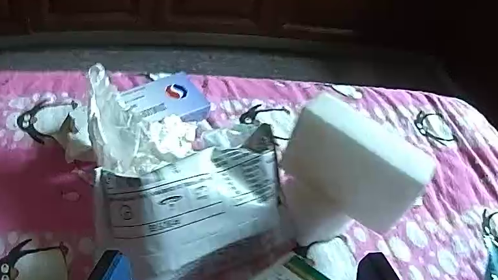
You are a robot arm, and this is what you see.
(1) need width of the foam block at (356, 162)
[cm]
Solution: roughly 5.8 centimeters
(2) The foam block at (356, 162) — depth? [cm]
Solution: It's about 22.5 centimeters away.
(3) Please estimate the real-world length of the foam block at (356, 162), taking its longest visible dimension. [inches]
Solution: Approximately 3.3 inches.
